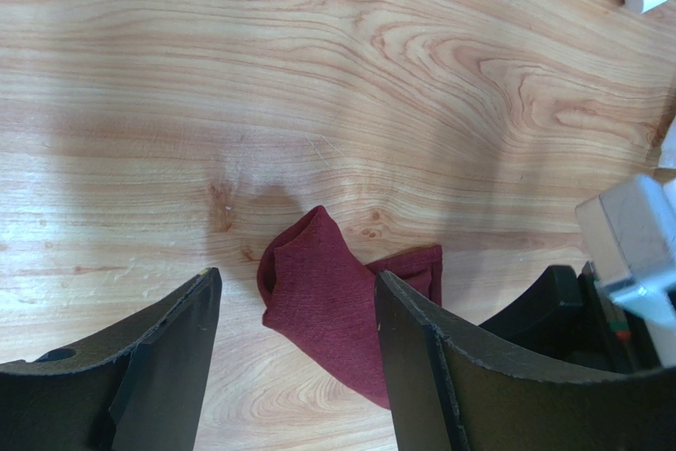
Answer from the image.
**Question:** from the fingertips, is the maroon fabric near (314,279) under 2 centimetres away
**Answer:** no

